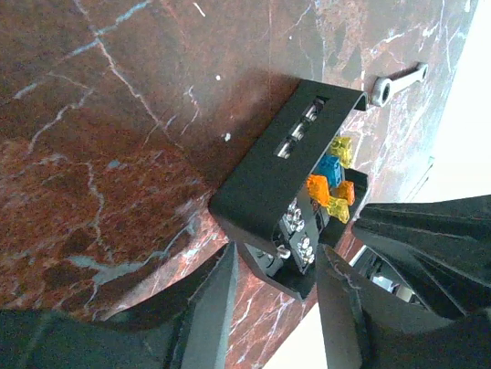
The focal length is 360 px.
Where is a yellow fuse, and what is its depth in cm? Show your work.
Location: (340, 148)
Endpoints: (340, 137), (340, 163)
Apparent size = 163 - 137 = 26 px
Real size ≈ 1.3 cm
Distance from the camera = focal length × real size / apparent size = 360 × 1.3 / 26 = 18.0 cm
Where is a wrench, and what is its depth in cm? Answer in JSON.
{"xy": [387, 88], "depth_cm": 27.7}
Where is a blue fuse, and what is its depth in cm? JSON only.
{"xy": [328, 166], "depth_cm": 16.7}
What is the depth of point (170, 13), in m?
0.103
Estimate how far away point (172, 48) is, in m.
0.108
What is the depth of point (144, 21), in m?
0.097
